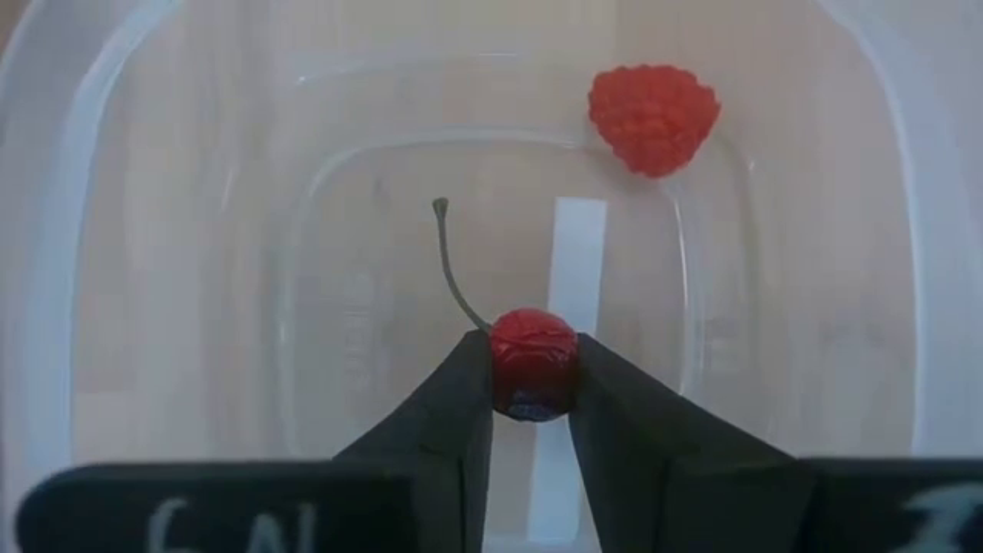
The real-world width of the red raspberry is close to 2.6 centimetres.
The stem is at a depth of 13.0 centimetres.
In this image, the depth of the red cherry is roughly 9.7 centimetres.
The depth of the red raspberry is 10.2 centimetres.
